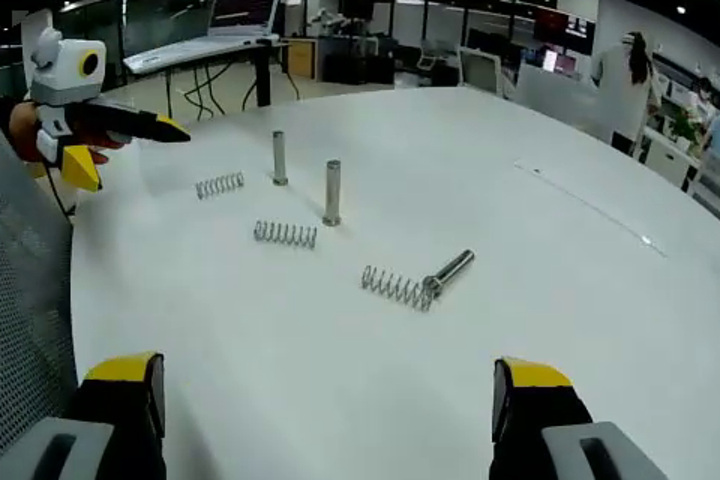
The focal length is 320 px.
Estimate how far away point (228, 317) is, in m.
0.202
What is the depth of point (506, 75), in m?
1.819
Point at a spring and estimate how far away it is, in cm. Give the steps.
Position in the image: (392, 285)
Endpoints: (364, 273), (431, 300)
Size in the image = √((431 − 364)² + (300 − 273)²) = 72 px
True size ≈ 5.5 cm
Distance = focal length × true size ÷ size in the image = 320 × 5.5 ÷ 72 = 24.4 cm
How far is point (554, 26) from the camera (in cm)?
205.0
